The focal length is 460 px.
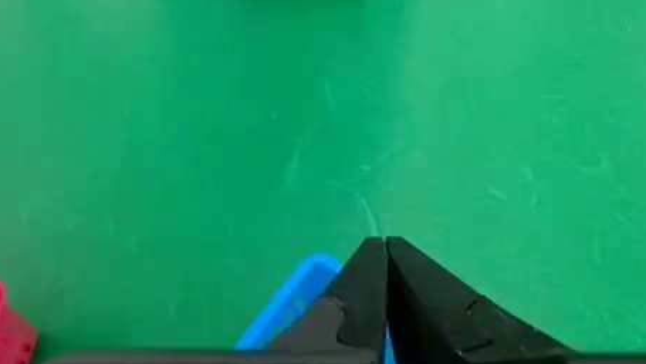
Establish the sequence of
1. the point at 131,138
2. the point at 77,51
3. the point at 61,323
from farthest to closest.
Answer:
the point at 77,51
the point at 131,138
the point at 61,323

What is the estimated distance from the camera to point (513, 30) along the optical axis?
30.2cm

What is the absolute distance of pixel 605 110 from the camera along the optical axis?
27.3 centimetres

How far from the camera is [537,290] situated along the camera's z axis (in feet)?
0.74

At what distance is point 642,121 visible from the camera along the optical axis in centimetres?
26.9

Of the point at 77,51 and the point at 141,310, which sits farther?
the point at 77,51

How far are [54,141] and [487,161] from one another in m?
0.25

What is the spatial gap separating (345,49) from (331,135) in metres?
0.07

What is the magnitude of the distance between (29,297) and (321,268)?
6.09 inches

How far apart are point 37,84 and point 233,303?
18.9cm

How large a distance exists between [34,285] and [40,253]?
0.02 m

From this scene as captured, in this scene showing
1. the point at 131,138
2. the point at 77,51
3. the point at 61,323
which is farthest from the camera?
the point at 77,51

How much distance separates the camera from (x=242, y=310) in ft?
0.74

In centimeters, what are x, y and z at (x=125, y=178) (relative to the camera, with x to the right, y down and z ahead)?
(-10.9, -0.2, 25.8)

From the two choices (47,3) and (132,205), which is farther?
(47,3)

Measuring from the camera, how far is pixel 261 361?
0.116 ft

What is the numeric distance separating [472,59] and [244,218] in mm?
174

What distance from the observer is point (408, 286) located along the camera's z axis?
0.08 m

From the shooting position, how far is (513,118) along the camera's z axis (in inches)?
10.67

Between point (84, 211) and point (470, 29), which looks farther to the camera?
point (470, 29)

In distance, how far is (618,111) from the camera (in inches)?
10.71

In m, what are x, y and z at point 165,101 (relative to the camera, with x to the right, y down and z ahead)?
(-0.095, -0.048, 0.281)

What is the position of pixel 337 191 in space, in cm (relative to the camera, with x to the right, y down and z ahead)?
(0.8, 0.5, 25.2)
